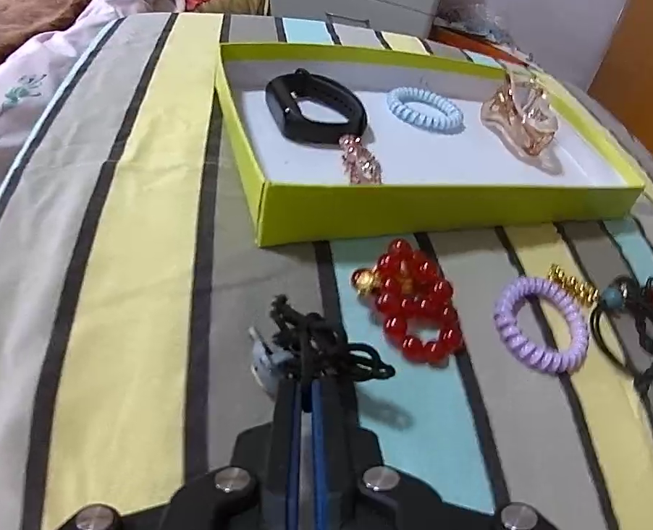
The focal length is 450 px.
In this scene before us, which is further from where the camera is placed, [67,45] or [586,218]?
[67,45]

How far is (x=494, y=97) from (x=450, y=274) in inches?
7.46

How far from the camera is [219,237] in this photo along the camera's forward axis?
0.614ft

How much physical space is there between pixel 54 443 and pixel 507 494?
6.12 inches

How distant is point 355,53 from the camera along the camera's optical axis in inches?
11.31

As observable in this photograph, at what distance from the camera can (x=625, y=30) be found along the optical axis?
39.90 inches

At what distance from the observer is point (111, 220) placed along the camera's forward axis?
179 millimetres

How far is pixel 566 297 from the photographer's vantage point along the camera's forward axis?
0.658 ft

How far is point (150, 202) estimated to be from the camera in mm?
192

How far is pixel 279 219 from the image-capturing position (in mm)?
179

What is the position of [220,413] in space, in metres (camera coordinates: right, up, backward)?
(-0.034, -0.049, -0.137)

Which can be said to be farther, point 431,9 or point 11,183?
point 431,9

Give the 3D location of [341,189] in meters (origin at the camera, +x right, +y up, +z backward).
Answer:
(0.006, 0.030, -0.174)

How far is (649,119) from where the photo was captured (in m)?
0.87

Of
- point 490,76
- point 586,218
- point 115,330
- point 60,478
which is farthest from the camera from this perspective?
point 490,76

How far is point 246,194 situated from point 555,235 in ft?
0.60

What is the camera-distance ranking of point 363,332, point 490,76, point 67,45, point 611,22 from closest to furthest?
point 363,332, point 490,76, point 67,45, point 611,22

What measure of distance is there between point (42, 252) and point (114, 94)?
0.459 feet

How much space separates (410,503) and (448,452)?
8.4 cm

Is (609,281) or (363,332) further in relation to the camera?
(609,281)

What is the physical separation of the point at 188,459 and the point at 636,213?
0.36m

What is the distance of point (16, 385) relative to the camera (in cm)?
12.1

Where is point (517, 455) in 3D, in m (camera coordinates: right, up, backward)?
(0.073, -0.072, -0.147)
